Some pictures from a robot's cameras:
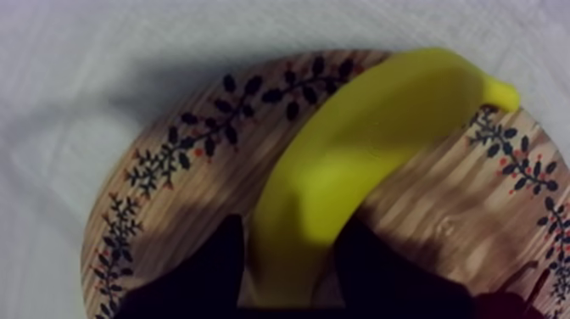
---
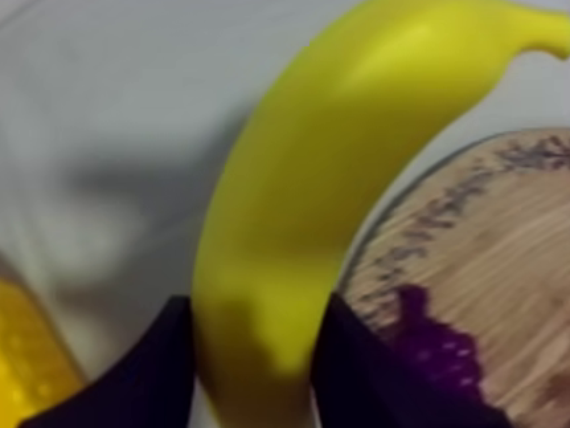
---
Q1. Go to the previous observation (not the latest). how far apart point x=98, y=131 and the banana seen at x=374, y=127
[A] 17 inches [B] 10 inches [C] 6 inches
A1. C

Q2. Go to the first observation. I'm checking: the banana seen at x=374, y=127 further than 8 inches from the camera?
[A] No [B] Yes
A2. A

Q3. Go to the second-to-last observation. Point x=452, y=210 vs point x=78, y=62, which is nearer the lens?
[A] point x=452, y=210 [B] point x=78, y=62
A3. A

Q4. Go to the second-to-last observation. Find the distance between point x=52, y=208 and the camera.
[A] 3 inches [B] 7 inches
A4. B

